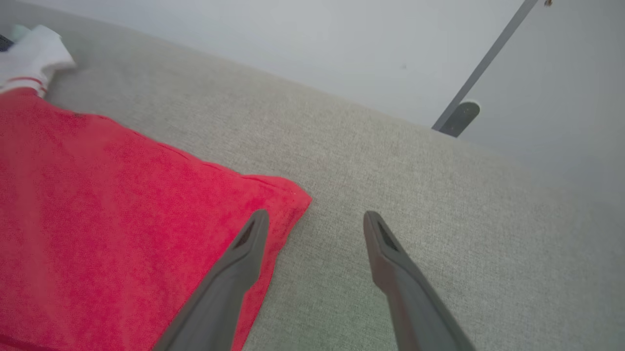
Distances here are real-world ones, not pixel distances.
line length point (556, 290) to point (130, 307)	31.1cm
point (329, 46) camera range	41.2cm
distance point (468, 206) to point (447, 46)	25.9cm
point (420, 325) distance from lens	6.1cm
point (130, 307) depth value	14.1cm
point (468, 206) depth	21.8cm
